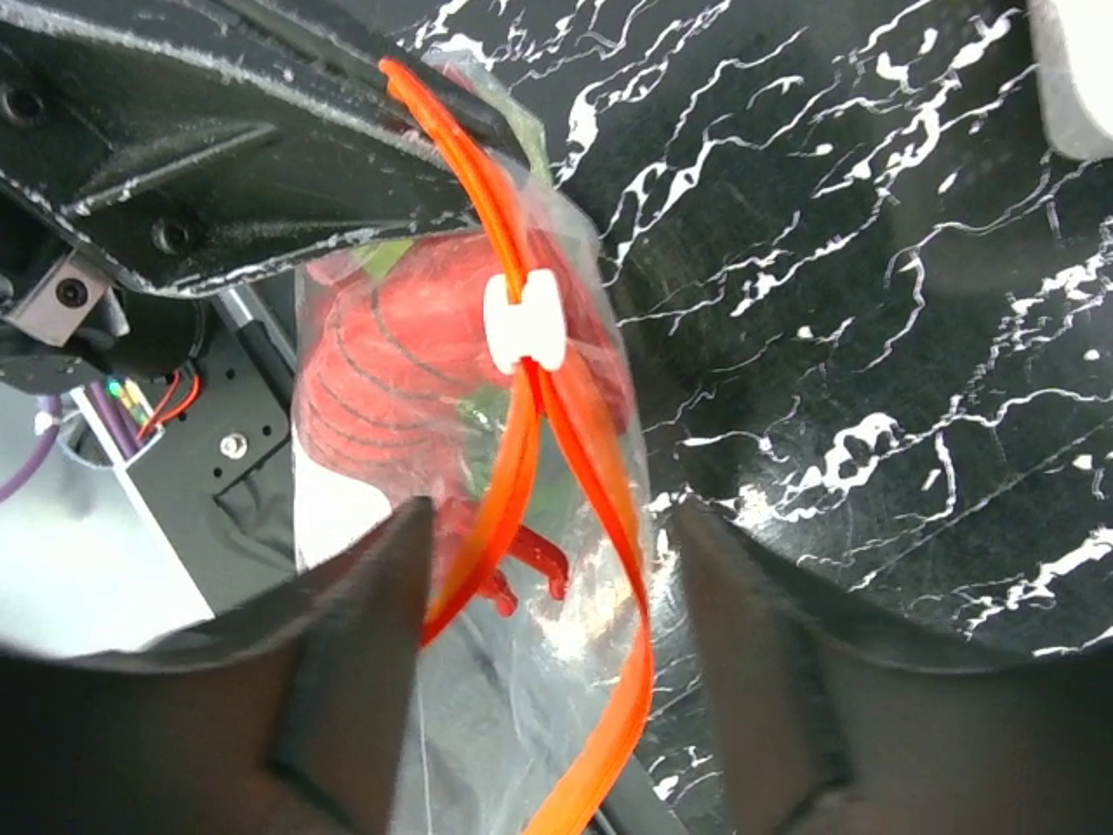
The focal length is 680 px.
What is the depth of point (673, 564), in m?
0.344
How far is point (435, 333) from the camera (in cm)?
13.7
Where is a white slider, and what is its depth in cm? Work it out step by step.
Pixel: (527, 329)
Opposite edges: (485, 328), (564, 318)
Span in pixels = √((564 - 485)² + (328 - 318)²) = 80 px
Real span ≈ 1.3 cm
Distance = focal length × real span / span in pixels = 680 × 1.3 / 80 = 11.1 cm
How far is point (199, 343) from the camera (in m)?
0.383
